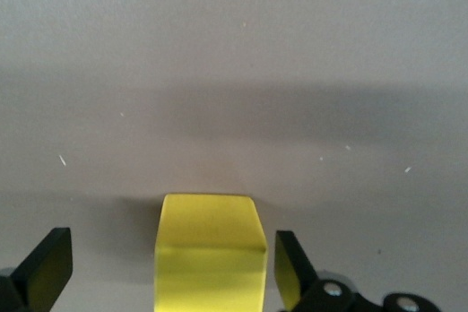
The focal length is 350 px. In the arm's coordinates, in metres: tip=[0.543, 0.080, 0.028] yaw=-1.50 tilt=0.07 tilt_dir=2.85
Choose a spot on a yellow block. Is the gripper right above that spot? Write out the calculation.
Yellow block: pixel (212, 243)
Going straight down, the gripper lands at: (176, 238)
Offset right in the picture: about 0.016 m
Offset up in the picture: about 0.005 m
Picture right, in the arm's axes = (cos(yaw), sin(yaw)) = (cos(-1.50), sin(-1.50)) = (0.071, -0.997)
Picture up, in the arm's axes = (-sin(yaw), cos(yaw)) = (0.997, 0.071)
Move = offset right * picture right + offset up * picture up = 0.016 * (0.071, -0.997) + 0.005 * (0.997, 0.071) = (0.006, -0.016) m
Goal = tip + move = (0.543, 0.080) + (0.006, -0.016) = (0.549, 0.064) m
Distance to move = sqrt(0.006^2 + (-0.016)^2) = 0.017 m
Lined up (within 0.02 m)? 0.017 < 0.02, so yes
